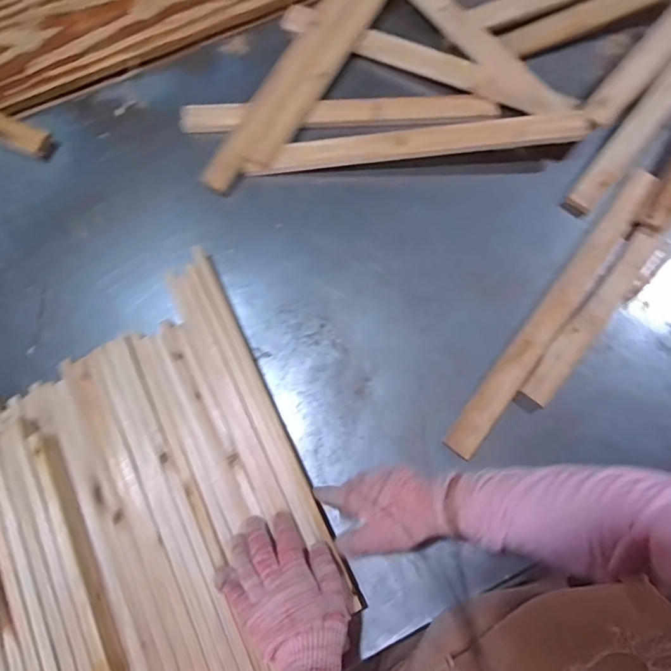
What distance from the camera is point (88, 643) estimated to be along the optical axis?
0.481m

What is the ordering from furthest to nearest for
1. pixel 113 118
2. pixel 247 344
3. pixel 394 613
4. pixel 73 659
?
pixel 113 118, pixel 247 344, pixel 394 613, pixel 73 659

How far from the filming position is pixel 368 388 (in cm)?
63.3

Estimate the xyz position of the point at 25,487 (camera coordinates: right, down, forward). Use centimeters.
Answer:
(-33.4, 16.4, 52.4)

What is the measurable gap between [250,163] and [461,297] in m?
0.355

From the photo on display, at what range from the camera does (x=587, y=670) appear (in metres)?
0.225

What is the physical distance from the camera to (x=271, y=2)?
746mm

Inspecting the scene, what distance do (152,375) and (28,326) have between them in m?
0.194

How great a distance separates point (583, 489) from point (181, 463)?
1.385ft

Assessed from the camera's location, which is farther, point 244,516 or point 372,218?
point 372,218

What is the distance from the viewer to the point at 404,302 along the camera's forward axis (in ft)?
2.188

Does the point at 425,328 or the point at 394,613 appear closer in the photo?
the point at 394,613

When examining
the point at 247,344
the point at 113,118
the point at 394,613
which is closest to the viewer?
the point at 394,613

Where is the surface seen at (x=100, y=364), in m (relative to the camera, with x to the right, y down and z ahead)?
(-0.291, 0.036, 0.603)

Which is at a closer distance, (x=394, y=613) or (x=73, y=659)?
(x=73, y=659)

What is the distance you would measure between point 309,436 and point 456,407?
191 millimetres

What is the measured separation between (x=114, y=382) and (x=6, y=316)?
187 mm

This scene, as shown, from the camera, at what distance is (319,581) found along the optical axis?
1.632 ft

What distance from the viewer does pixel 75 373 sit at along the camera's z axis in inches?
23.46

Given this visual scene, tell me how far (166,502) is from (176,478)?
0.028 metres

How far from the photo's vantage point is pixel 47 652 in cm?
47.3

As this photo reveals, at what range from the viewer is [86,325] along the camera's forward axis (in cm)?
67.1

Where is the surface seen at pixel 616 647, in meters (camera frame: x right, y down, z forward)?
(0.133, 0.148, 0.231)
